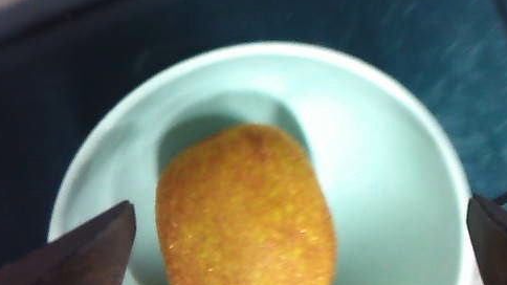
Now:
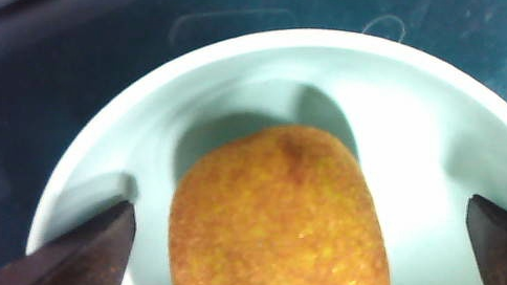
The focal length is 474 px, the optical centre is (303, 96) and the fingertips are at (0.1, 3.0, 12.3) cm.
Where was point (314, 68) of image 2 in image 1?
[268, 77]
